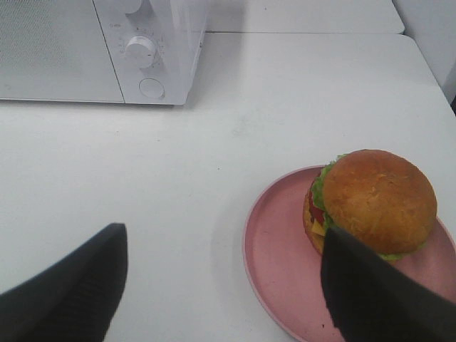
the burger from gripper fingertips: 22.4 centimeters.
